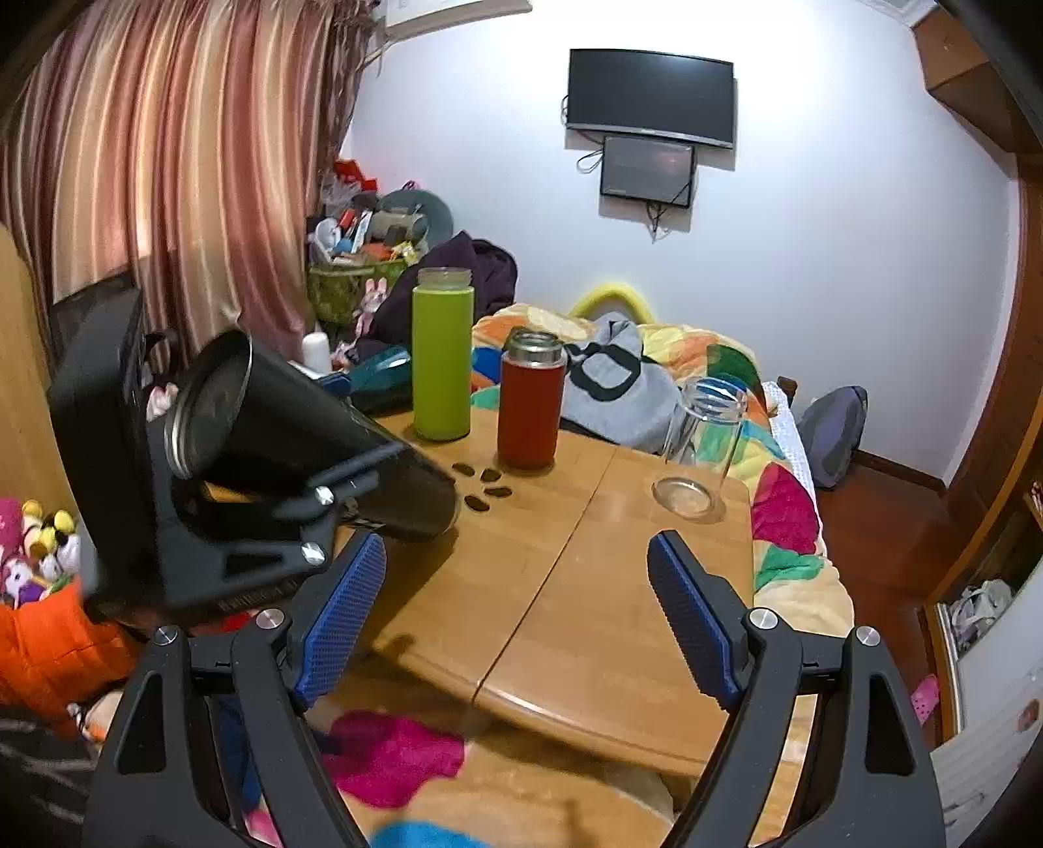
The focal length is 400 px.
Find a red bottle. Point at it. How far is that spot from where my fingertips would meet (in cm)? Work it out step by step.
Where the fingertips would meet: pixel (515, 543), depth ≈ 12.9 cm
Red bottle: pixel (530, 405), depth ≈ 36.9 cm
Ahead = object depth − fingertip depth = 36.9 − 12.9 = 24.0 cm
Right of the fingertips ≈ 1.5 cm
Down from the fingertips ≈ -6.1 cm
Total distance = √(ahead² + right² + down²) = √(24.0² + 1.5² + (-6.1)²) = 24.8 cm
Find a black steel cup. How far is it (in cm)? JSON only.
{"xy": [313, 438], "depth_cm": 14.6}
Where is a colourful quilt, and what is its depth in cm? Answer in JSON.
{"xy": [783, 509], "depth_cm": 48.3}
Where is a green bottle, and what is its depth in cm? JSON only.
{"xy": [442, 356], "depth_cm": 39.5}
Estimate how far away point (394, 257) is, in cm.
171.7
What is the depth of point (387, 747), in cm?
19.1
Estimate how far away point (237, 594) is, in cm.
10.4
